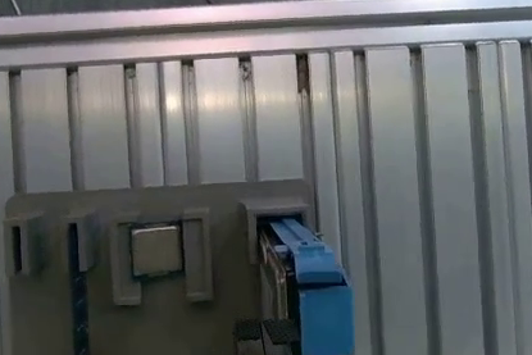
Q: Considering only the disk and the processor chip located at (155, 250), is the processor chip located at (155, 250) in the background or the foreground?
(1) the foreground
(2) the background
A: (2) the background
Q: To slide the processor chip located at (155, 250) toward the centre of the photo, which side of it should you push on, right or left?
(1) right
(2) left
A: (2) left
Q: To line the disk up vertically with the processor chip located at (155, 250) in the picture, must the disk slide to the left?
(1) no
(2) yes
A: (2) yes
Q: If the gripper traveled in a straight line from the camera to each object, which trip would be shorter, the processor chip located at (155, 250) or the disk?
(1) the processor chip
(2) the disk
A: (2) the disk
